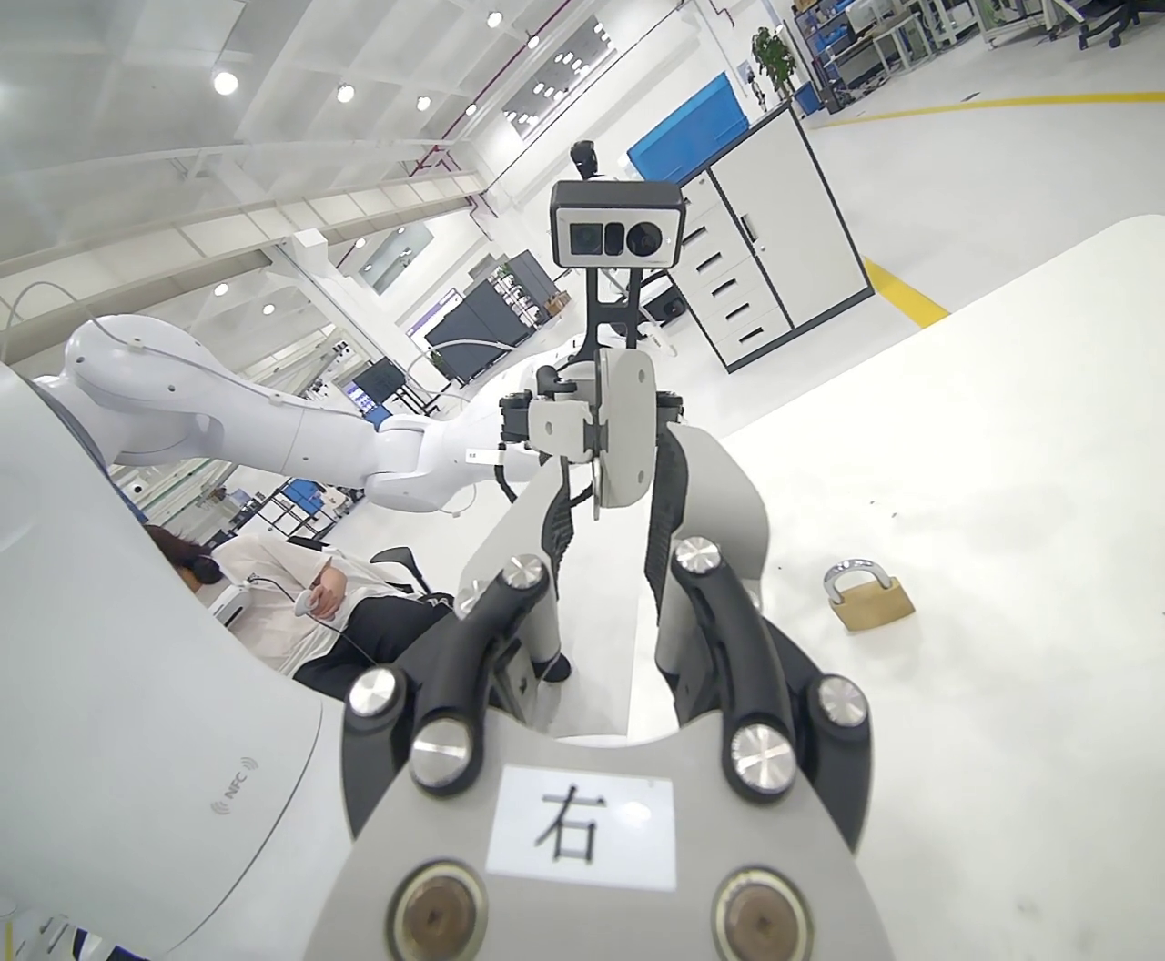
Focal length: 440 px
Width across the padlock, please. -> About 1.8 inches.
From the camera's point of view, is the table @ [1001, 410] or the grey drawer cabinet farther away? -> The grey drawer cabinet.
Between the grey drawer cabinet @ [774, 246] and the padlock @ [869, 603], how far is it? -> About 84.1 inches.
